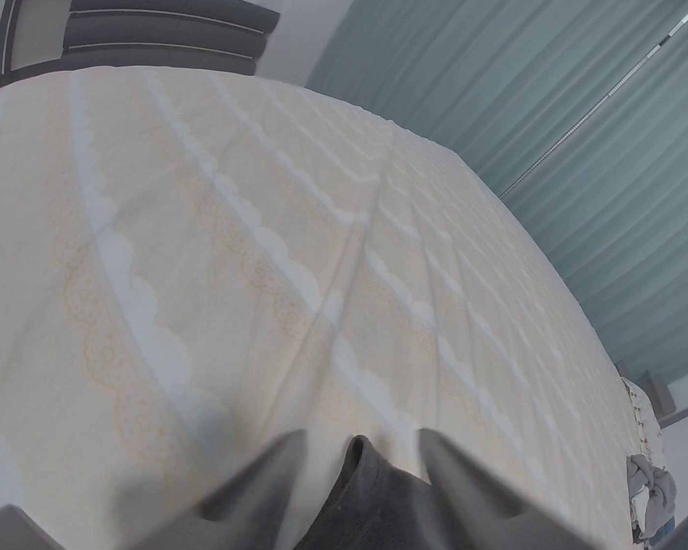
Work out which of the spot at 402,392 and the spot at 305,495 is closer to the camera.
That would be the spot at 305,495.
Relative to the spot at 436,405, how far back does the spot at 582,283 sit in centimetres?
The spot at 582,283 is 94.8 cm farther back.
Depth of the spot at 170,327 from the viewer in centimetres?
The spot at 170,327 sits about 8.9 cm away.
